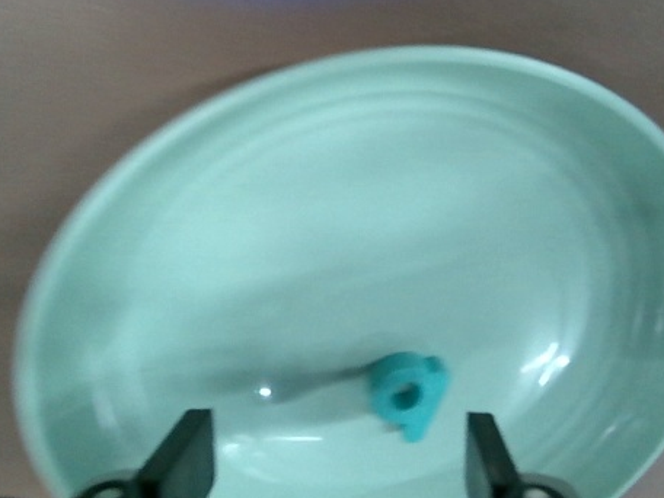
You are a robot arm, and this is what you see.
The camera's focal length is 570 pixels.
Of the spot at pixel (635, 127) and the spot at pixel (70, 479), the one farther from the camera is the spot at pixel (70, 479).
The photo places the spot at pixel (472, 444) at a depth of 14 cm.
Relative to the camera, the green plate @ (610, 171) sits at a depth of 15 cm.
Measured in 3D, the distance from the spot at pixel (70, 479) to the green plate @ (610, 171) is 17 cm.
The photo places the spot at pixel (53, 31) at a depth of 13 cm.
